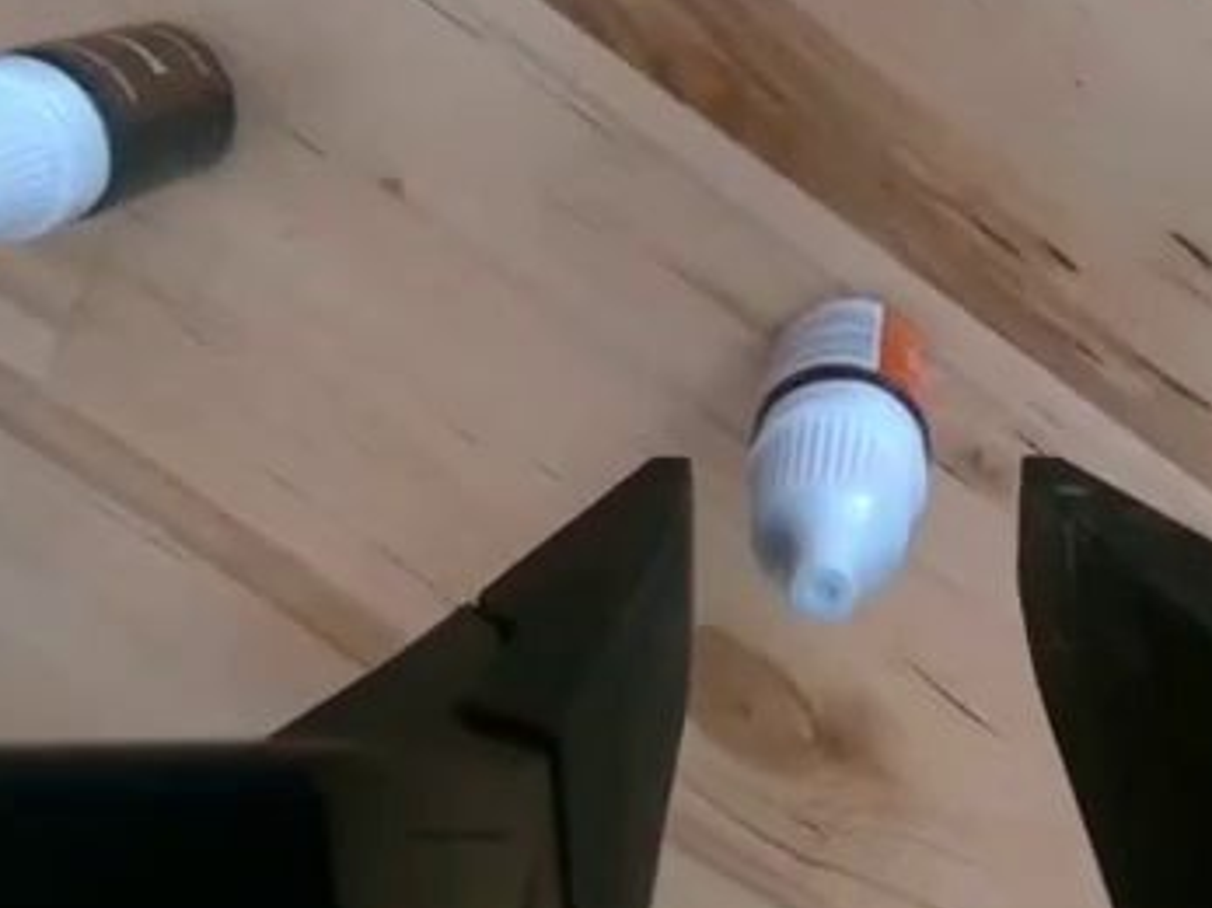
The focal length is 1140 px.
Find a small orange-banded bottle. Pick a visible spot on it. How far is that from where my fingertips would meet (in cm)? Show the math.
Where the fingertips would meet: pixel (871, 500), depth ≈ 10.9 cm
Small orange-banded bottle: pixel (833, 445), depth ≈ 10.4 cm
Forward = object depth - fingertip depth = 10.4 - 10.9 = -0.5 cm
Right of the fingertips ≈ -0.4 cm
Down from the fingertips ≈ -0.6 cm
Total distance = √(forward² + right² + down²) = √((-0.5)² + (-0.4)² + (-0.6)²) = 0.9 cm
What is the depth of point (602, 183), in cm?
13.7
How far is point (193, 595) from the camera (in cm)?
16.8
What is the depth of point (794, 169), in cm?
13.3
